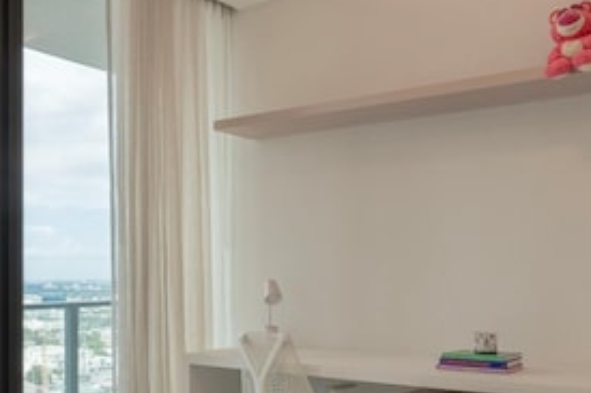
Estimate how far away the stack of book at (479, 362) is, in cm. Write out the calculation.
Edge pixels: (437, 359), (523, 363)
True span ≈ 33.2 cm
Span in the image = √((523 - 437)² + (363 - 359)²) = 86 px
Focal length ≈ 700 px
Depth = focal length × true span / span in the image = 700 × 33.2 / 86 = 270.2 cm
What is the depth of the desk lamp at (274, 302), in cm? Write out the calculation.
Edge pixels: (275, 279), (269, 331)
True span ≈ 26.4 cm
Span in the image = √((275 - 269)² + (331 - 279)²) = 52 px
Depth = focal length × true span / span in the image = 700 × 26.4 / 52 = 355.4 cm
